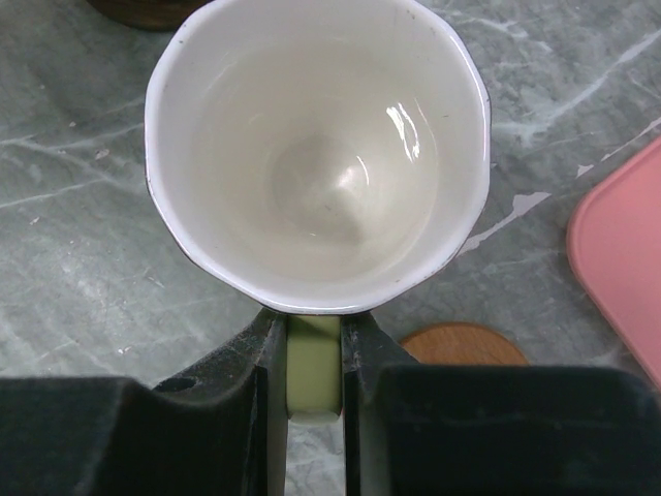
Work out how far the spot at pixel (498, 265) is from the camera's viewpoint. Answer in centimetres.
23.1 cm
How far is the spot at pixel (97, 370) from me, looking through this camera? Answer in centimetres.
21.8 cm
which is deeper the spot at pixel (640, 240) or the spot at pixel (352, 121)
the spot at pixel (640, 240)
